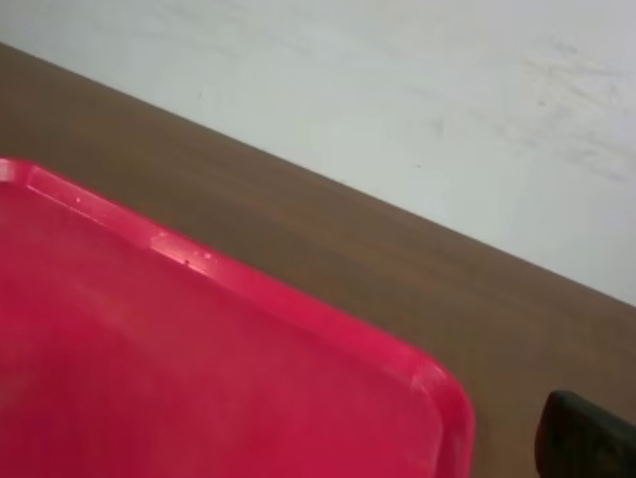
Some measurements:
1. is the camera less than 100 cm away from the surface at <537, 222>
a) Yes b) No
a)
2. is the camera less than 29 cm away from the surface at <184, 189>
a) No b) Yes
a)
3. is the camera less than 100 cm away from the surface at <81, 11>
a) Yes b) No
a)
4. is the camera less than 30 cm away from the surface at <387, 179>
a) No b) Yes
a)
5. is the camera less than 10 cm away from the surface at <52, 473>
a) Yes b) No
b)
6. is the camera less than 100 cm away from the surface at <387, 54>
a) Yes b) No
a)
